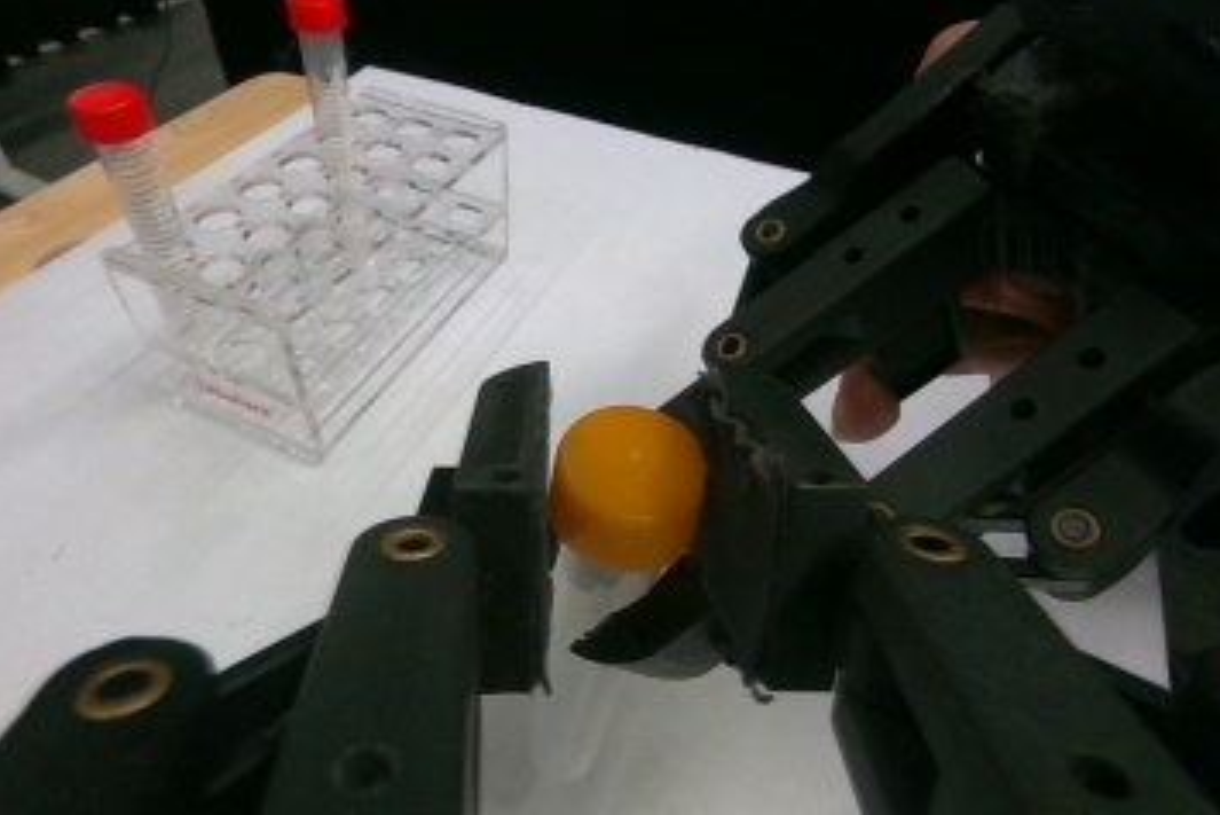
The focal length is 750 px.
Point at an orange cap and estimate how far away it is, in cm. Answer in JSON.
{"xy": [627, 490], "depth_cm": 9.6}
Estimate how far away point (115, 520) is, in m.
0.269
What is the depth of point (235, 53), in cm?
134.6
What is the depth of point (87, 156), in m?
1.608
